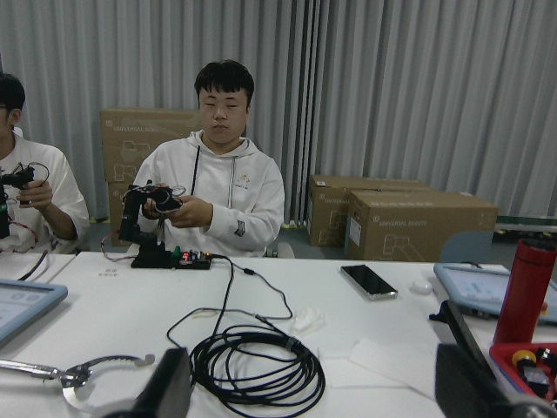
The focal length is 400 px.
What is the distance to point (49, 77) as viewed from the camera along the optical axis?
296.1cm

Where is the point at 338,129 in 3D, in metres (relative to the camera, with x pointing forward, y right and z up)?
(3.253, 0.471, 0.640)

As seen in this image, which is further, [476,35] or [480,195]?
[480,195]

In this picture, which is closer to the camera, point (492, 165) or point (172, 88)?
point (172, 88)

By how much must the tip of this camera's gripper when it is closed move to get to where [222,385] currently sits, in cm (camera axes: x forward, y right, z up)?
(48.4, -10.4, -22.3)

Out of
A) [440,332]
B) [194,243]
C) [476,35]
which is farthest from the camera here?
[476,35]

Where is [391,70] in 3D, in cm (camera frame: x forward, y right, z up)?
(312.4, 85.5, 107.2)

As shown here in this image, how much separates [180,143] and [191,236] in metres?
0.38

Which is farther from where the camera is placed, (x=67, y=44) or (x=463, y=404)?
(x=67, y=44)

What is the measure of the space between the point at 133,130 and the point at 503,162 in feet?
9.62

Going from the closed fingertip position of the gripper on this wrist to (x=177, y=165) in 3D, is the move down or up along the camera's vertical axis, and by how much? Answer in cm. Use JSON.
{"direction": "up", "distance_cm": 21.1}

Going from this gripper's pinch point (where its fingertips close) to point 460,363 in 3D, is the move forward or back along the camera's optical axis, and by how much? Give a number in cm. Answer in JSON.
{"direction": "back", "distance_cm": 3.3}

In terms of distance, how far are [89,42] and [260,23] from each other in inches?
48.99

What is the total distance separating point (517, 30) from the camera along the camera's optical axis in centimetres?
308.8

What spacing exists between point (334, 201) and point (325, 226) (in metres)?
0.21

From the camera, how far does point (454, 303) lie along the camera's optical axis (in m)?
0.86

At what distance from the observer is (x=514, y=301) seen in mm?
748

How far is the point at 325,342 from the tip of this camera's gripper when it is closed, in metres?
0.65

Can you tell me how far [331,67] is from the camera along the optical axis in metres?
3.10

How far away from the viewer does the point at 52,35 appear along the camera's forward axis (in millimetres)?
2886

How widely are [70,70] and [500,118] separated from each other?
336.2 centimetres

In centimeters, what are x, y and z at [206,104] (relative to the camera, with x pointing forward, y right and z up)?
(134.9, -24.5, 35.0)

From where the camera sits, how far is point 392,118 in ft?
10.64

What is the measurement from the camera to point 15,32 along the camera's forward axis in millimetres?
2864

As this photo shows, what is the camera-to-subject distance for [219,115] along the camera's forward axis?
4.394ft

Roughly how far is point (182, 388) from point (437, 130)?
11.450 ft

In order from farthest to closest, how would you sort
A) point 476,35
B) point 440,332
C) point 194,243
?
1. point 476,35
2. point 194,243
3. point 440,332
